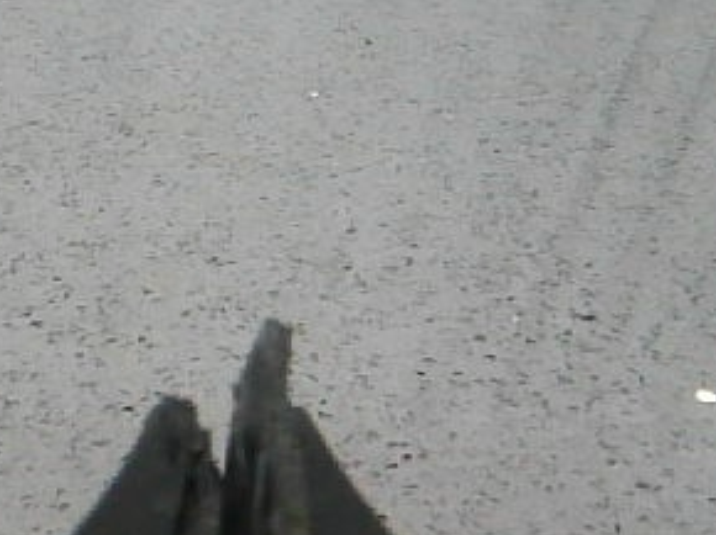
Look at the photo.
Relative to the camera, pixel column 356, row 412 sits at a depth of 0.253 m.
The vector from pixel column 191, row 447 to pixel column 356, row 412 has a length of 0.144 m.
The z-distance from the camera to pixel column 329, row 149 is 0.368 m.
The camera depth at pixel column 677, row 338 is 0.293 m.
The estimated depth of pixel column 297, row 107 from the camera is 0.395 m.
For pixel column 477, row 50 versus pixel column 346, row 269, closer to the camera is pixel column 346, row 269.
